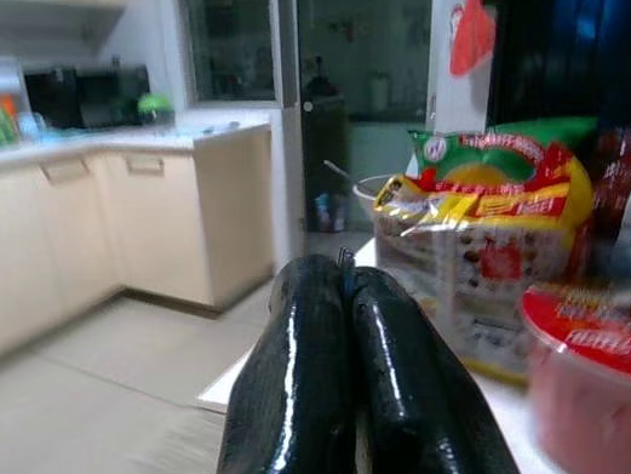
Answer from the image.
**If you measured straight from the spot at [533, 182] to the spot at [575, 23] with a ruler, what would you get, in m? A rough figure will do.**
Between the spot at [533, 182] and the spot at [575, 23], the distance is 0.18 meters.

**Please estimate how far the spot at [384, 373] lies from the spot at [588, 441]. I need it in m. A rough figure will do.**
distance from the spot at [384, 373] to the spot at [588, 441] is roughly 0.26 meters

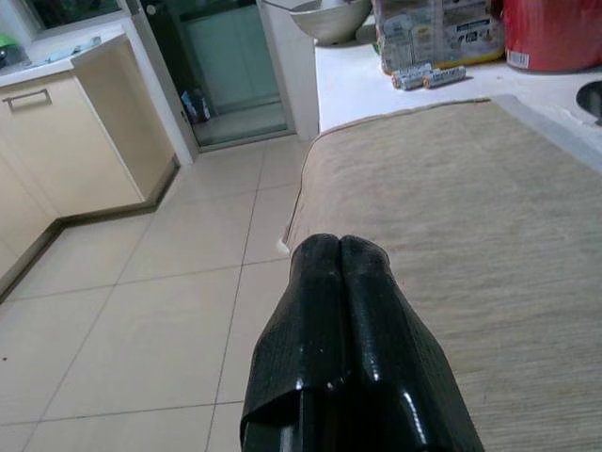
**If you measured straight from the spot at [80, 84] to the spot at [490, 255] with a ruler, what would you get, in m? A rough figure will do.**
Between the spot at [80, 84] and the spot at [490, 255], the distance is 1.61 meters.

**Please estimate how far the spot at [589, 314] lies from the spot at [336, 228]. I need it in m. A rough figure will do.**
distance from the spot at [589, 314] to the spot at [336, 228] is roughly 0.14 meters

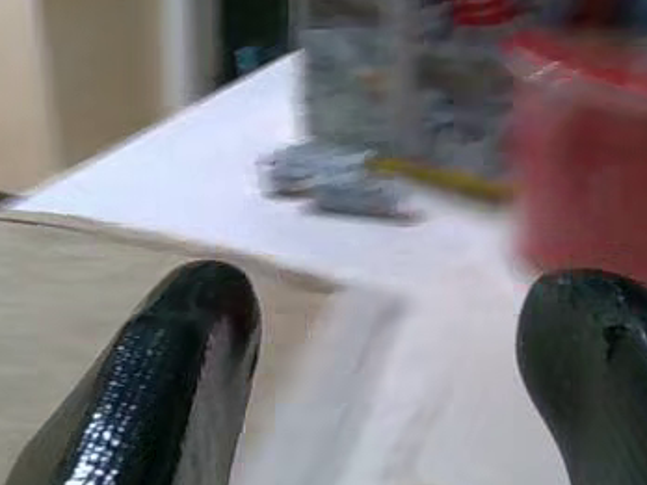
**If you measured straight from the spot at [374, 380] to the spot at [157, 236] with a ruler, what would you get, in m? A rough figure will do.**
Between the spot at [374, 380] and the spot at [157, 236], the distance is 0.13 meters.

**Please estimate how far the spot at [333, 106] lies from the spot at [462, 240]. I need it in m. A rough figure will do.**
distance from the spot at [333, 106] to the spot at [462, 240] is roughly 0.12 meters

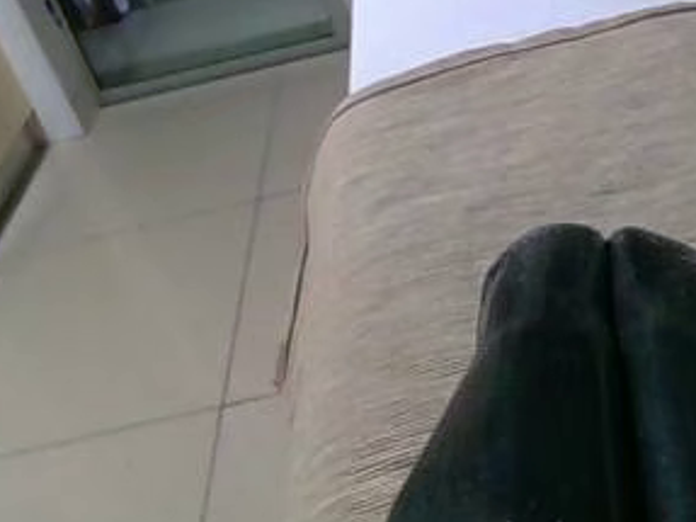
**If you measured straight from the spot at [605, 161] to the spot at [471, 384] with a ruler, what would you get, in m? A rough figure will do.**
Between the spot at [605, 161] and the spot at [471, 384], the distance is 0.23 meters.

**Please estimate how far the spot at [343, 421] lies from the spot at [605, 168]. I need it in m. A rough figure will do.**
distance from the spot at [343, 421] to the spot at [605, 168] is roughly 0.12 meters

